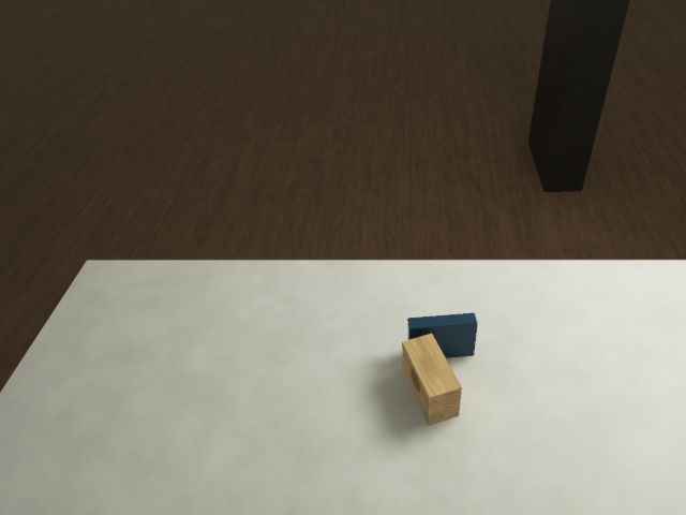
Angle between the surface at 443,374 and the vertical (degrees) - 90 deg
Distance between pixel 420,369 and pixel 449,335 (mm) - 68 millimetres
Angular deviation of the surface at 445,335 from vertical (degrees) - 0 deg
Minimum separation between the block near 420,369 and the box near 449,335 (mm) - 4 millimetres
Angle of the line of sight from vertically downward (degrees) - 48 deg
